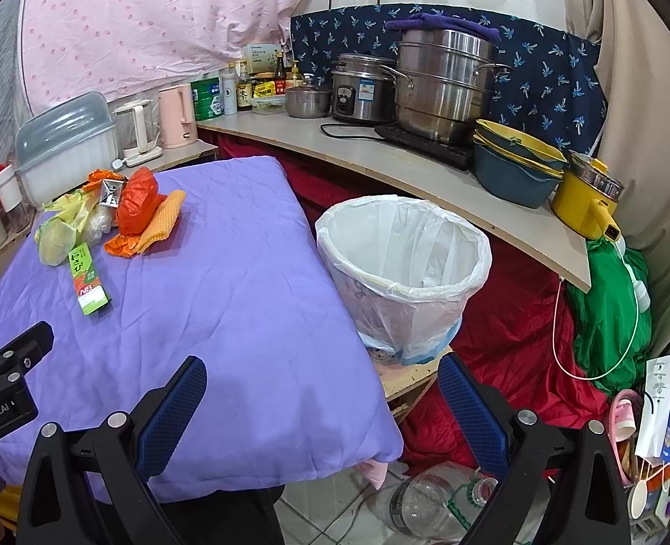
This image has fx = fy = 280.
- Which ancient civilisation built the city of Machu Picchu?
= The Inca civilisation.
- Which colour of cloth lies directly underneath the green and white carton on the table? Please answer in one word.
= Purple.
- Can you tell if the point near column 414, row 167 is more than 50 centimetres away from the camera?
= yes
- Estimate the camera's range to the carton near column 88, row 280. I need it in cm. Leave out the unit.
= 27.0
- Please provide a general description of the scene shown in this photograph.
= The photograph shows a cluttered domestic kitchen area with a table covered by a purple cloth and a counter holding cookware. Several crumpled bags and a cloth lie on the table, and a lined bin stands beside it. Black robotic grippers are visible along the lower part of the picture.
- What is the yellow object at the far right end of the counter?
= It is a yellow cooking pot with a handle and a lid.
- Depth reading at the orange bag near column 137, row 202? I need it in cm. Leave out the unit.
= 33.0
